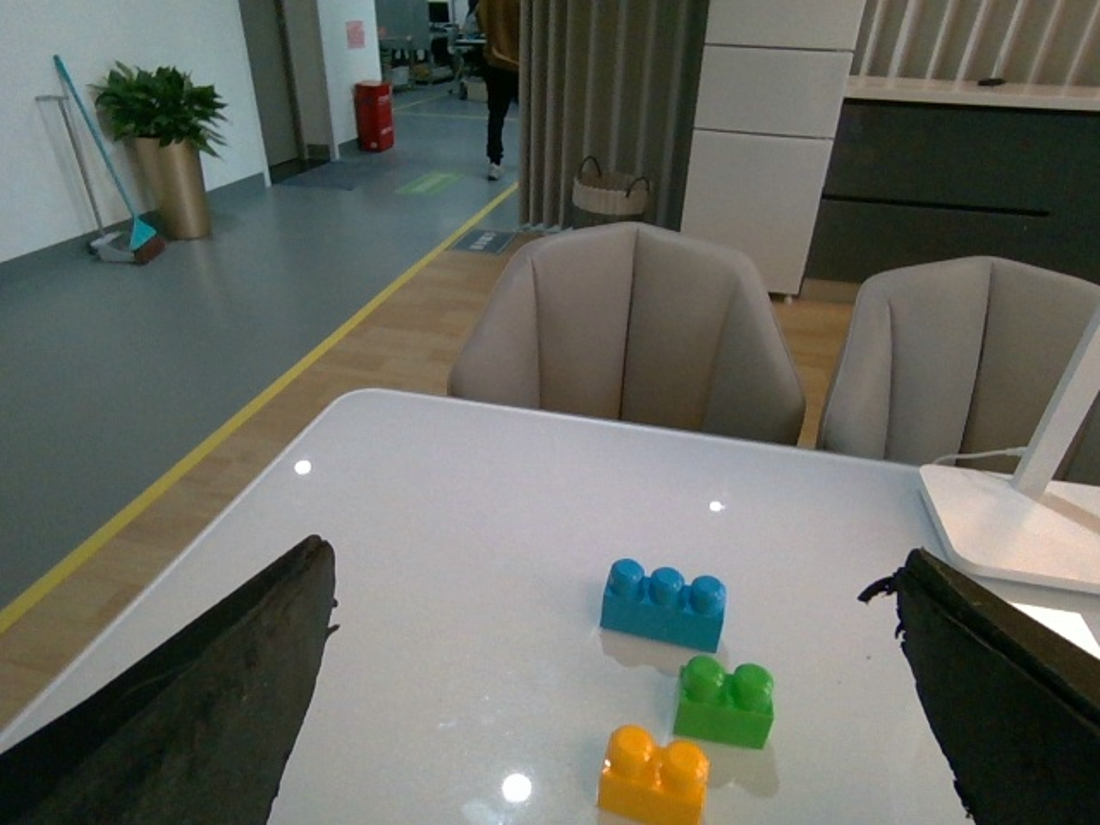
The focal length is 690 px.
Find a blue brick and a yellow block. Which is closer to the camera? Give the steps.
Blue brick: at (664, 604), depth ≈ 53.2 cm
Yellow block: at (653, 774), depth ≈ 40.6 cm
Depths: 40.6 < 53.2
Closer to the camera: yellow block
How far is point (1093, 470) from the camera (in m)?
0.830
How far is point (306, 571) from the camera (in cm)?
8.9
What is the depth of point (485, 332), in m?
0.933
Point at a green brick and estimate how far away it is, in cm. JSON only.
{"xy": [724, 702], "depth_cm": 45.8}
